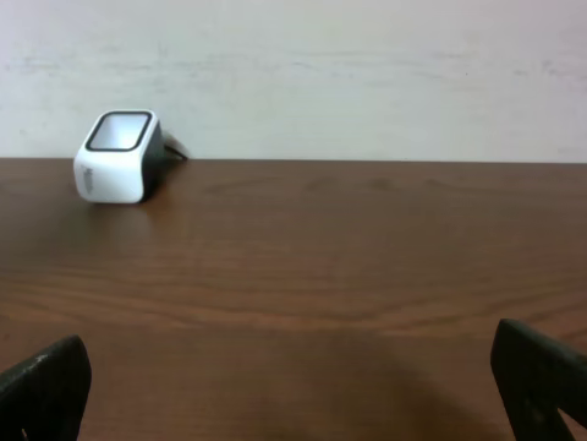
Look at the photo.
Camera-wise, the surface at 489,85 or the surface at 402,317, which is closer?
the surface at 402,317
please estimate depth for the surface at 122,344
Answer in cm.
~29.7 centimetres
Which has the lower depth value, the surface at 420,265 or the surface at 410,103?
the surface at 420,265
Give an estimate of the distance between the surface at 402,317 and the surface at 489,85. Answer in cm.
~37.5 centimetres
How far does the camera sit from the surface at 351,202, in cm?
~48.4 centimetres
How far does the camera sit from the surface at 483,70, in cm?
~52.2 centimetres
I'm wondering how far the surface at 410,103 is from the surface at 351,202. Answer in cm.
~17.6 centimetres
